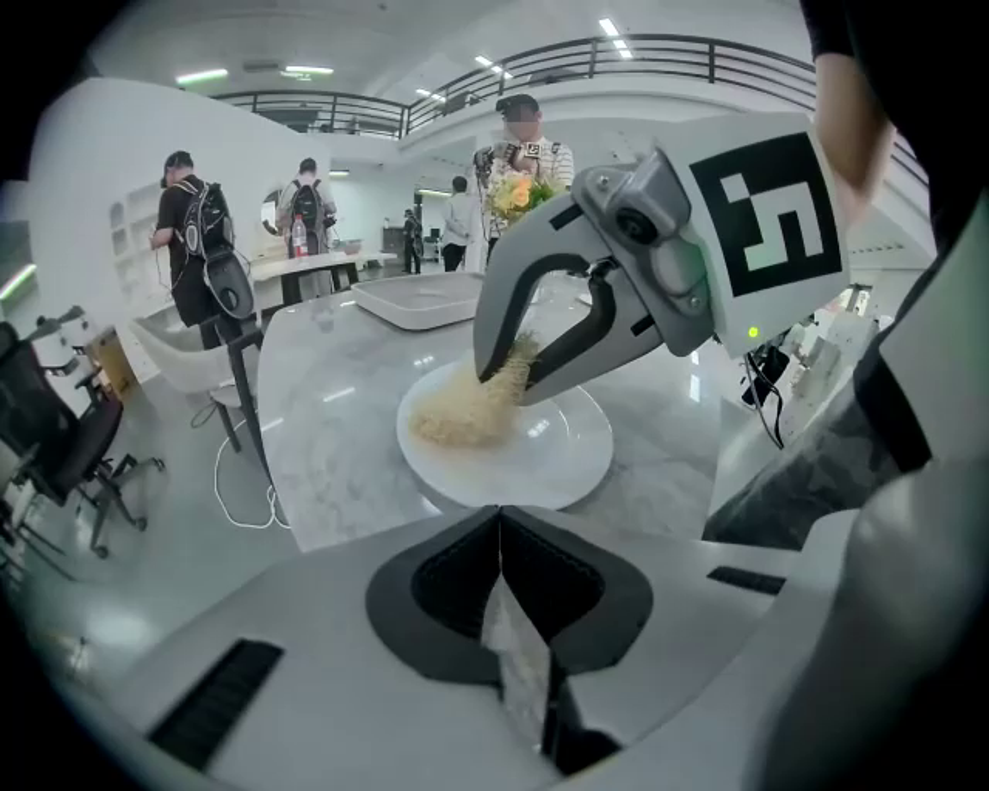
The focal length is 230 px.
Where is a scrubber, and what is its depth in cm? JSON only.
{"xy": [462, 413], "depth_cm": 13.3}
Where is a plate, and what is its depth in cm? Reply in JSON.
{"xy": [541, 456], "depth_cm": 14.6}
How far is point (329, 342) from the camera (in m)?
0.24
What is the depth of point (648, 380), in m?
0.26
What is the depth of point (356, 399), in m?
0.17
